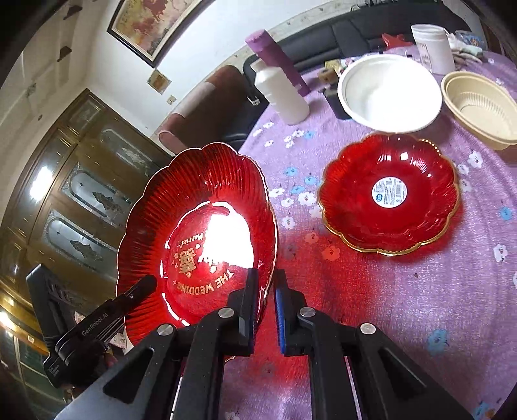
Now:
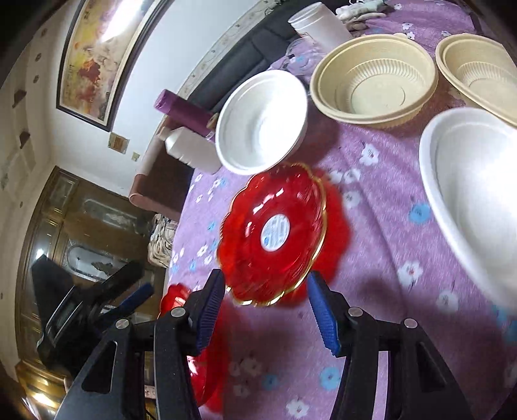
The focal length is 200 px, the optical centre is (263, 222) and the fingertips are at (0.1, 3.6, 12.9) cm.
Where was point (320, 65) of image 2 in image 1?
[449, 75]
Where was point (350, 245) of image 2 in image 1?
[463, 220]
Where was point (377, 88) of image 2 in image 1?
[479, 115]
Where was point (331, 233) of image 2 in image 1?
[457, 207]
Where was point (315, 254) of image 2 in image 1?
[445, 223]
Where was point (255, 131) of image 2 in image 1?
[370, 99]
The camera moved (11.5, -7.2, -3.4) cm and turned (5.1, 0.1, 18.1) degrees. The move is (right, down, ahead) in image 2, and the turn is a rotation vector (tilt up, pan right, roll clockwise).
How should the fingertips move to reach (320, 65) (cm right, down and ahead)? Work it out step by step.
In image 1: (449, 75)
Lens distortion: too large to triangulate
Depth by eye ≈ 17.8 cm
Right of the camera ≈ 6.9 cm
Down from the camera ≈ -19.1 cm
From the fingertips = (right, down, depth) - fingertips = (6.9, -19.1, 17.8) - (0.1, 3.6, 12.9) = (6.8, -22.7, 4.9) cm
Between the fingers? no
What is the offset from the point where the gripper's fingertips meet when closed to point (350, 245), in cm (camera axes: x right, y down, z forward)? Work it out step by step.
In image 1: (463, 220)
Lens distortion: too large to triangulate
Depth by eye ≈ 15.7 cm
Right of the camera ≈ 7.4 cm
Down from the camera ≈ 1.9 cm
From the fingertips = (right, down, depth) - fingertips = (7.4, 1.9, 15.7) - (0.1, 3.6, 12.9) = (7.3, -1.7, 2.8) cm
Between the fingers? no
